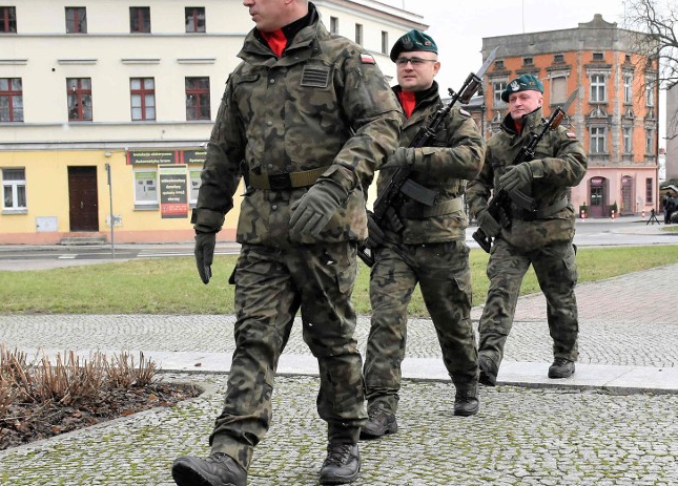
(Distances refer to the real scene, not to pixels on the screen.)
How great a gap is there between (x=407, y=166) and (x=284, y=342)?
1447 mm

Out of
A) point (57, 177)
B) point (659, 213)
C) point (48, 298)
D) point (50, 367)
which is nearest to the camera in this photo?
point (50, 367)

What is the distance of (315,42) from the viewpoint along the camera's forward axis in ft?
13.5

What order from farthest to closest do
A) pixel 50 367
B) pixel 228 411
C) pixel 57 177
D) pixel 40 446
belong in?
pixel 57 177, pixel 50 367, pixel 40 446, pixel 228 411

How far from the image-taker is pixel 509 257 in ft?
21.7

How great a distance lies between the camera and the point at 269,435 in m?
5.19

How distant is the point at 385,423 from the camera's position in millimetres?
5105

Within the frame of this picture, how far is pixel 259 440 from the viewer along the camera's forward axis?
12.8 ft

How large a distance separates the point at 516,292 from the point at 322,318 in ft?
8.61

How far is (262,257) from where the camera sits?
4099 millimetres

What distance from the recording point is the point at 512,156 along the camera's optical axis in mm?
6651

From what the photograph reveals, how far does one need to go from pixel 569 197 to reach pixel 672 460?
8.23 feet

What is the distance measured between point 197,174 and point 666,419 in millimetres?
34379

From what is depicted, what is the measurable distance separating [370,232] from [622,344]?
3917mm

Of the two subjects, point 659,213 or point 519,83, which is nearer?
point 519,83

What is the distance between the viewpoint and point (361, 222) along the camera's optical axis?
4.18 metres

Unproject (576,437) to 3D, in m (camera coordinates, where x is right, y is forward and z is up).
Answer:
(1.24, 4.99, -1.02)

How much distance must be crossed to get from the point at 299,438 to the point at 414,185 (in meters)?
1.54

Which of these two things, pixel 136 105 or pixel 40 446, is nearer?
pixel 40 446

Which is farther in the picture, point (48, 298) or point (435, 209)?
point (48, 298)

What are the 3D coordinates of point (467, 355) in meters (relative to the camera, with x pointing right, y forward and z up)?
(0.75, 5.55, -0.66)

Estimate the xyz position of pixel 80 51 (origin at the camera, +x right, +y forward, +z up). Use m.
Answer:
(-10.41, 37.44, 7.70)

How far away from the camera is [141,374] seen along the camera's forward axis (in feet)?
20.8
